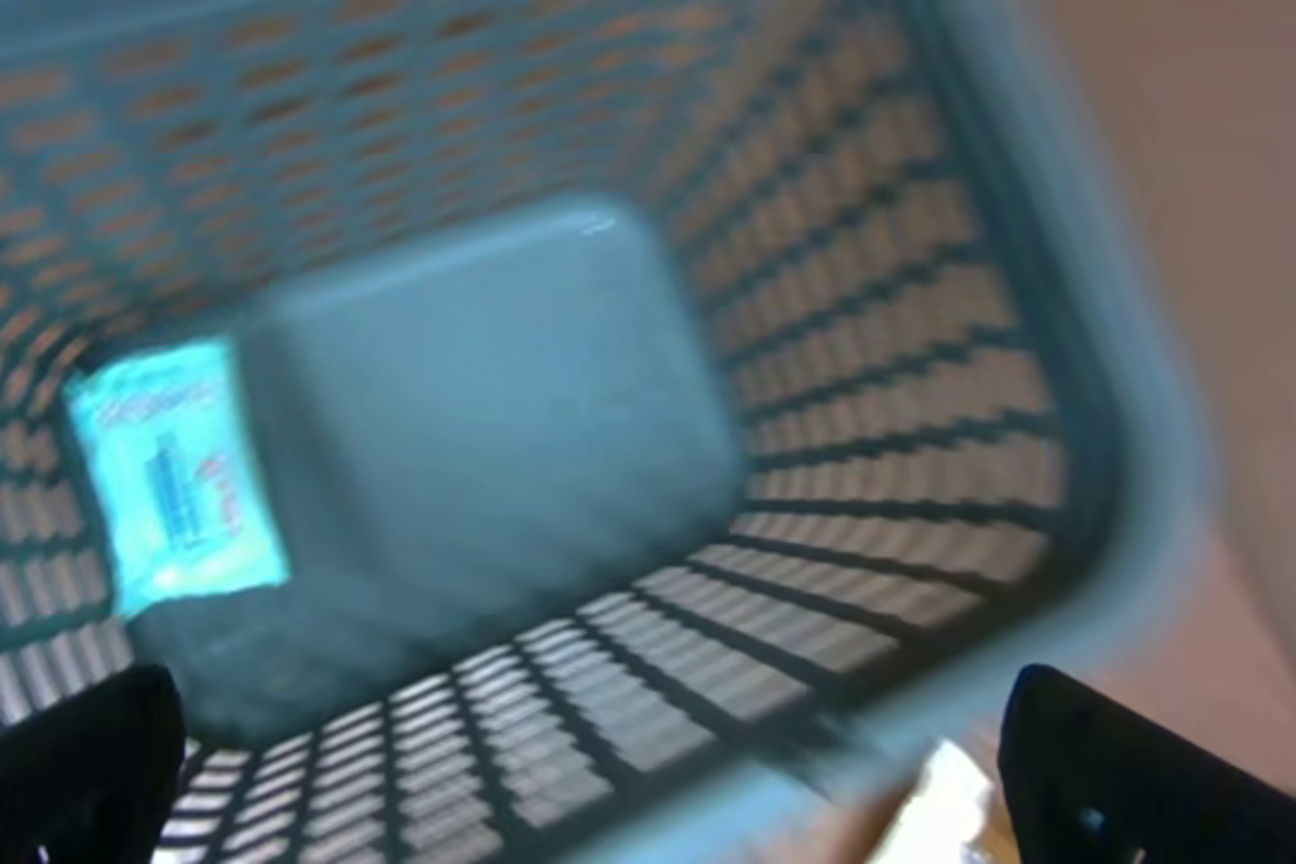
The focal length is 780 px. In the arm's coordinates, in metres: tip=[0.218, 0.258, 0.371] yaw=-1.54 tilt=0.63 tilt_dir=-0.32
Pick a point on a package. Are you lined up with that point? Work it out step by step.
Package: pixel (157, 406)
Spot straight below the gripper: (421, 572)
Offset right in the picture ≈ -0.136 m
Offset up in the picture ≈ 0.084 m
Picture right, in the arm's axes = (cos(yaw), sin(yaw)) = (cos(-1.54), sin(-1.54)) = (0.031, -1.000)
Picture up, in the arm's axes = (-sin(yaw), cos(yaw)) = (1.000, 0.031)
Move = offset right × picture right + offset up × picture up = -0.136 × (0.031, -1.000) + 0.084 × (1.000, 0.031) = (0.080, 0.139) m
Goal = tip + move = (0.218, 0.258) + (0.080, 0.139) = (0.298, 0.397) m
Distance to move = √(0.080² + 0.139²) = 0.160 m
Lined up (within 0.02 m)? 0.160 ≥ 0.02, so no
